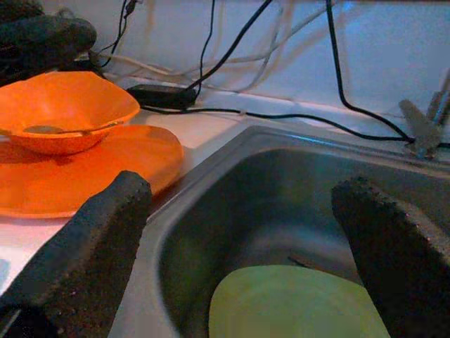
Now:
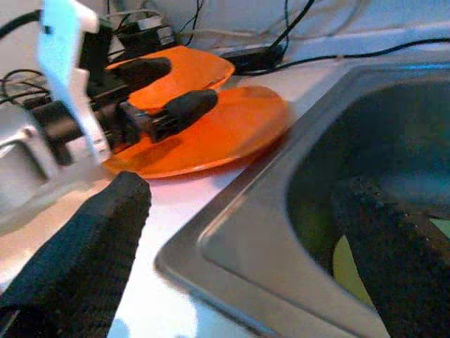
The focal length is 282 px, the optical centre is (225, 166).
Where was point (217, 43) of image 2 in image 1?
[135, 72]
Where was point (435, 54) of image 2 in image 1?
[312, 128]
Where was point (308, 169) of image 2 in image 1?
[191, 219]
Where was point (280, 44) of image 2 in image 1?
[194, 89]
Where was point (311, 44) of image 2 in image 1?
[220, 96]
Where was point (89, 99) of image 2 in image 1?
out of view
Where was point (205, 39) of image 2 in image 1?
[123, 64]
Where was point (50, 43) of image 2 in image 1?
out of view
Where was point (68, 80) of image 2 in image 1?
out of view
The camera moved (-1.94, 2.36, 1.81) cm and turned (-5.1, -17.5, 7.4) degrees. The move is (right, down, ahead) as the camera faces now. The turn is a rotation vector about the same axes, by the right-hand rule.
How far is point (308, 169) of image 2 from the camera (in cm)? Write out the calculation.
Same point in image 1: (191, 219)
Lens distortion: small
With the camera's turn undone = (191, 219) rotated by (5.1, 17.5, -7.4) degrees = (283, 192)
Disparity in x = 283 - 308 = -25 px
Pixels from centre = 283 - 225 = 58 px
Depth = (focal length × move right - pixels from centre × move ahead) / disparity = (282 × (-1.94) - 58 × 1.81) / (-25) = (-547.08 - 104.98) / (-25) = -652.06 / (-25) = 26.1 cm
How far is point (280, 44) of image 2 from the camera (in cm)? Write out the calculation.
Same point in image 1: (194, 89)
Lens distortion: small
With the camera's turn undone = (194, 89) rotated by (5.1, 17.5, -7.4) degrees = (269, 60)
Disparity in y = 60 - 44 = 16 px
Pixels from centre = 60 - 166 = -106 px
Depth = (focal length × move down - pixels from centre × move ahead) / disparity = (282 × 2.36 - (-106) × 1.81) / 16 = (665.52 - (-191.86)) / 16 = 857.38 / 16 = 53.6 cm
